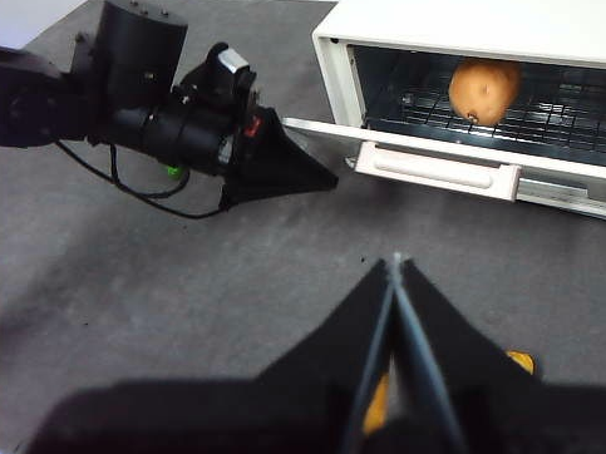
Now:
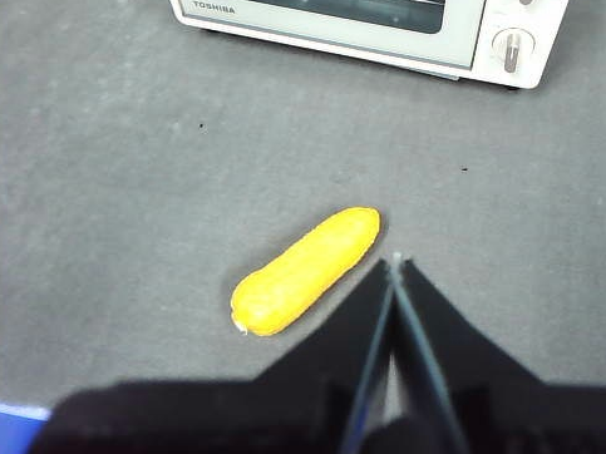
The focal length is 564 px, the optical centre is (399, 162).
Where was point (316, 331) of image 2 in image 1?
on the gripper
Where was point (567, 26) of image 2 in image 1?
out of view
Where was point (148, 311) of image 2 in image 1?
hidden
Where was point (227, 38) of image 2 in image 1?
[387, 178]
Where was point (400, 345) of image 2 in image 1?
on the gripper
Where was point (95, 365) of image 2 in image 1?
out of view
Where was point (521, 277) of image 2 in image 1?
out of view
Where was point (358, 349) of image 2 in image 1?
on the gripper
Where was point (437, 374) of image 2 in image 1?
on the gripper
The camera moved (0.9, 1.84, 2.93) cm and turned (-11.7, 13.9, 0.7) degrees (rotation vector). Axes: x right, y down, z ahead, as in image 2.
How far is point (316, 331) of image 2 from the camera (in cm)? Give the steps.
Same point in image 1: it moves with the camera, so can't triangulate
Depth by eye ≈ 9.3 cm
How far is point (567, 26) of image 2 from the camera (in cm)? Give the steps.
Same point in image 1: out of view, so can't triangulate
Depth by eye ≈ 63.3 cm
